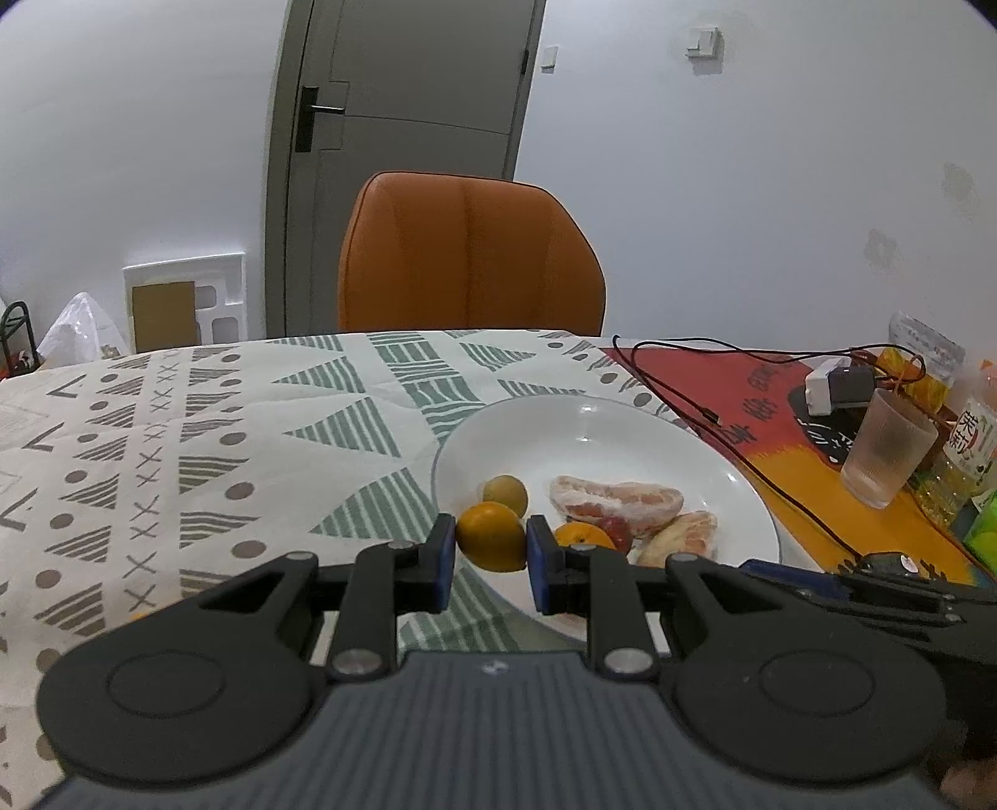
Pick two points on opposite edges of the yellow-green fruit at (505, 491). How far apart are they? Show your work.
Real size ≈ 2.5 cm
Edge pixels: (486, 483), (527, 502)
Size in the image = √((527 − 486)² + (502 − 483)²) = 45 px
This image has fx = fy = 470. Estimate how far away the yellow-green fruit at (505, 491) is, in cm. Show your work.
Distance = focal length × real size / size in the image = 470 × 2.5 / 45 = 26.1 cm
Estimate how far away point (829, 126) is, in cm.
54.8
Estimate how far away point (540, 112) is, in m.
1.36
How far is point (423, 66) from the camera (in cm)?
122.9
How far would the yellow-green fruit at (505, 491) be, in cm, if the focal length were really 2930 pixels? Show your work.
Distance = focal length × real size / size in the image = 2930 × 2.5 / 45 = 162.8 cm
